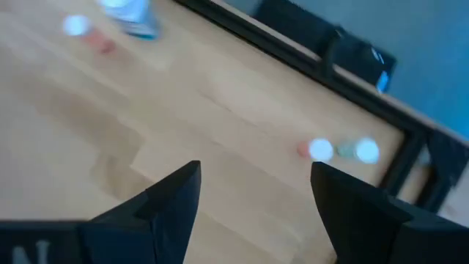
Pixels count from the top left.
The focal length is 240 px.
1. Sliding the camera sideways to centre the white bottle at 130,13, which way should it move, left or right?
Left
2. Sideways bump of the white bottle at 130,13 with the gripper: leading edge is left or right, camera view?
Left
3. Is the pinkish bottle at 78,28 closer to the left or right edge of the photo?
Left
